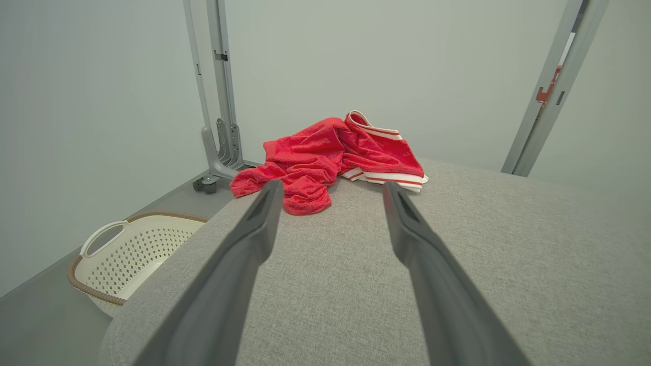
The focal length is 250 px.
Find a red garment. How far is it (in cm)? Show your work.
Pixel: (351, 149)
Opposite edges: (231, 182), (408, 146)
Size in pixels = sqrt((408 - 231)**2 + (182 - 146)**2) = 181 px
Physical size ~ 28.4 cm
Depth = focal length * physical size / size in pixels = 250 * 28.4 / 181 = 39.2 cm
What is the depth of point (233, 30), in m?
0.851
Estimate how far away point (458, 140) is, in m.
0.753
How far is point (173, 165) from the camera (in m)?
0.826
